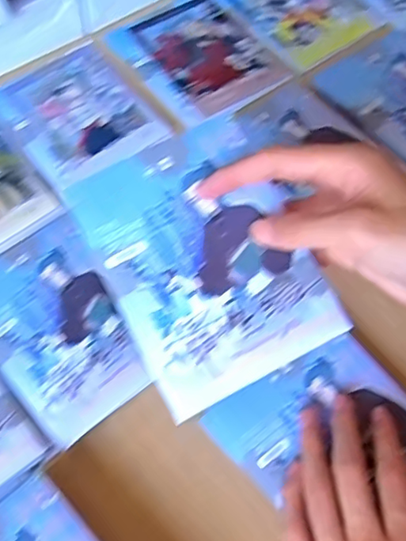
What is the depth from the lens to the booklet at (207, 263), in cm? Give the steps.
Edge pixels: (144, 148), (260, 378)
Real size across the view ≈ 14.4 cm
Size in the image = √((260 - 144)² + (378 - 148)²) = 258 px
Focal length ≈ 570 px
Distance from the camera = focal length × real size / size in the image = 570 × 14.4 / 258 = 31.8 cm
